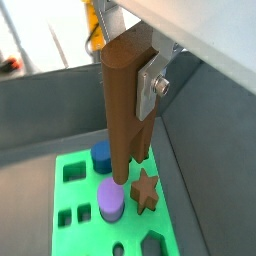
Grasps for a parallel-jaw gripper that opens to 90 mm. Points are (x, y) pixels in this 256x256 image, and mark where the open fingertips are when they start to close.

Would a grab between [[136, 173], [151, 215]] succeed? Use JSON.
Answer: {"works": true}

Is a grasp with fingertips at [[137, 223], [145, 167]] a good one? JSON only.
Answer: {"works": true}

